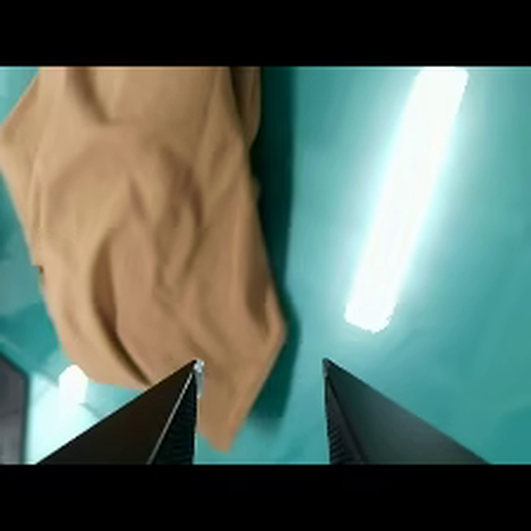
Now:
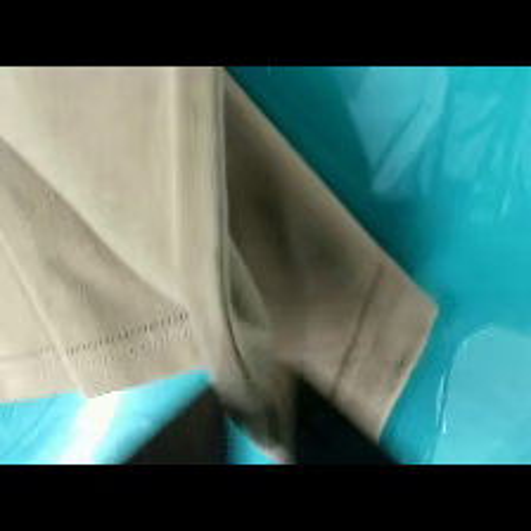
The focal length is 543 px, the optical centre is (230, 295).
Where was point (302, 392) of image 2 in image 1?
on the gripper
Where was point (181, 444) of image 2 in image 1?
on the gripper
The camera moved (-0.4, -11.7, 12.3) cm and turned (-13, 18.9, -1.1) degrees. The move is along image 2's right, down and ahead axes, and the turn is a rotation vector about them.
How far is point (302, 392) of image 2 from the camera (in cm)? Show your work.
Match in image 1: it moves with the camera, so can't triangulate
Estimated depth ≈ 14.6 cm
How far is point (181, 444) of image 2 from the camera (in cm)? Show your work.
Match in image 1: it moves with the camera, so can't triangulate
Estimated depth ≈ 11.2 cm
